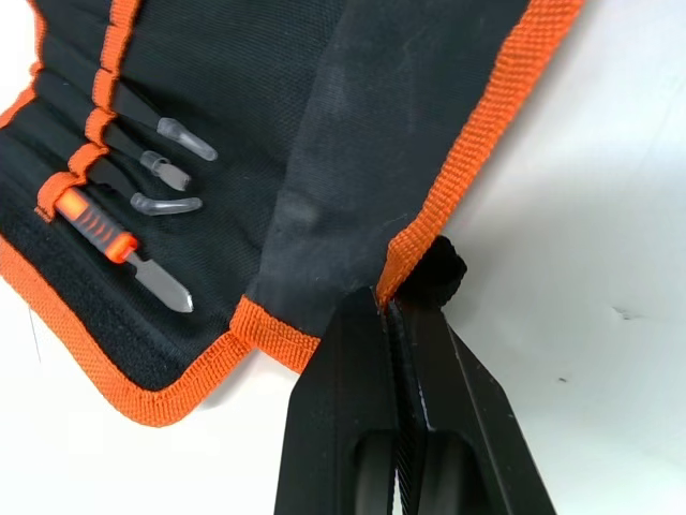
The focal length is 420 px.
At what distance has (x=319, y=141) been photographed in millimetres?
104

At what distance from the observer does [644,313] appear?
76mm

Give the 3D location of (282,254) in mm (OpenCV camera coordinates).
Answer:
(-16, -1, 110)

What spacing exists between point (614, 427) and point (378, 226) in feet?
0.200

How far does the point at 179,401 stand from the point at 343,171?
84mm

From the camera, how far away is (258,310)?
0.114m

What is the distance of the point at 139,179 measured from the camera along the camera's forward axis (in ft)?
0.472

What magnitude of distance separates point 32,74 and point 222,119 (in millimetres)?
105

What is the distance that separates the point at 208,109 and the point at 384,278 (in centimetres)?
7.8

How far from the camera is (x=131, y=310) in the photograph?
13.7cm

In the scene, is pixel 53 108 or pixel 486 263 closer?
pixel 486 263

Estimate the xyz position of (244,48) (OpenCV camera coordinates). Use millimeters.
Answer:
(-27, -58, 116)

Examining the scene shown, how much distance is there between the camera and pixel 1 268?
0.504ft

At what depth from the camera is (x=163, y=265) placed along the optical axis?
138 millimetres

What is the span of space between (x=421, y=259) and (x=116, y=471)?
144 millimetres

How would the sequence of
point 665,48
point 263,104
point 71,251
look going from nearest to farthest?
point 665,48 → point 263,104 → point 71,251

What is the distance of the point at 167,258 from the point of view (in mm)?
138

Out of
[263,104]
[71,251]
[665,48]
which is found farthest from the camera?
[71,251]

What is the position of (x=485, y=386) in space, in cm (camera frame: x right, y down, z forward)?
(2.3, 2.1, 6.7)

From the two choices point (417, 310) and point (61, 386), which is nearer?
point (417, 310)

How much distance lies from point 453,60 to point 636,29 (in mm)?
32

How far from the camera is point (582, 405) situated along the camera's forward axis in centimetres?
8.1

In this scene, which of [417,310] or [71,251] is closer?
[417,310]
